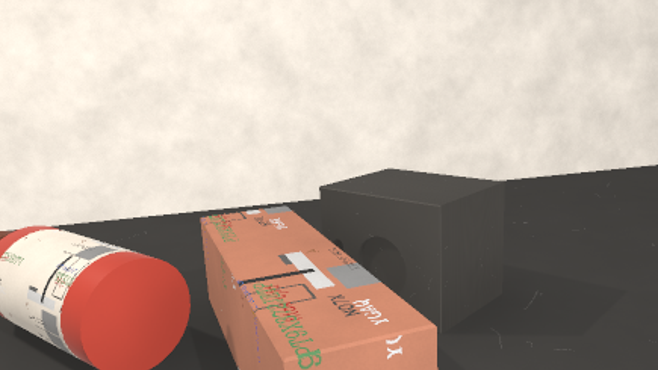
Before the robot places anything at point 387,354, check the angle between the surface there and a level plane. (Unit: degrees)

90

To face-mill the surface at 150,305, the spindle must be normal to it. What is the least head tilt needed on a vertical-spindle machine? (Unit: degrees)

90

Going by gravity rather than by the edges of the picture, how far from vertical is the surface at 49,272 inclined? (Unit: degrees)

46

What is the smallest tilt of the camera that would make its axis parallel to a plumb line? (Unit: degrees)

78

